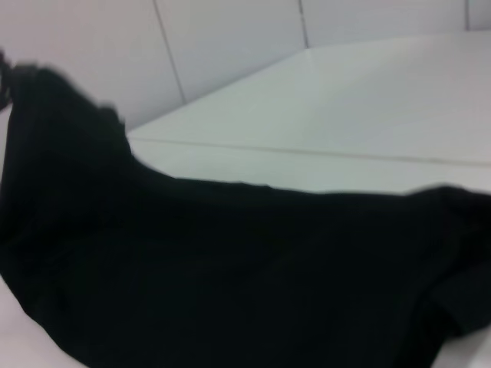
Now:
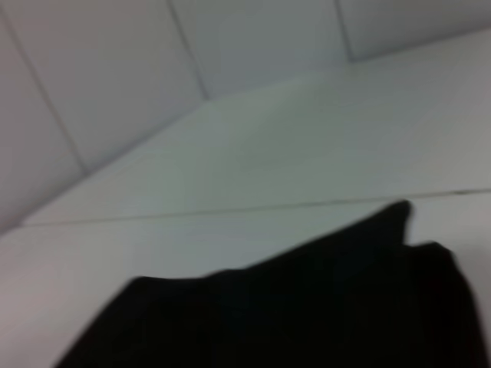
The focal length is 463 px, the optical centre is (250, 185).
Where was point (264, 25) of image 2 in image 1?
out of view
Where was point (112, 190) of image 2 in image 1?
[207, 118]
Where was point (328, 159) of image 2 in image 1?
[427, 121]
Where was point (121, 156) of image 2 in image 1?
[217, 89]
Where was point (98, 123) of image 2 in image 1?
[203, 55]
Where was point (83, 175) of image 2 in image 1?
[181, 101]
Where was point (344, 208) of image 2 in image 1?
[436, 168]
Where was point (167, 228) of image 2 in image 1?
[258, 158]
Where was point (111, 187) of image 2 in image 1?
[207, 116]
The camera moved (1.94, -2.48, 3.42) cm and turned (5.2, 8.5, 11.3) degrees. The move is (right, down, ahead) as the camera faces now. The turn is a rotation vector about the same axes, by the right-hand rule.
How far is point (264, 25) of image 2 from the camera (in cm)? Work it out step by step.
Match in image 1: out of view, so can't triangulate
Depth by eye ≈ 103.3 cm
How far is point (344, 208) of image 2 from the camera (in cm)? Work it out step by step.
Match in image 1: (436, 168)
Lens distortion: small
Corrected for the turn = (436, 168) rotated by (-5.2, -8.5, -11.3) degrees = (358, 182)
Parallax in y = 182 - 208 = -26 px
Pixels from centre = 182 - 185 = -3 px
Depth = (focal length × move down - pixels from centre × move ahead) / parallax = (463 × (-2.48) - (-3) × 3.42) / (-26) = (-1148.24 - (-10.26)) / (-26) = -1137.98 / (-26) = 43.8 cm
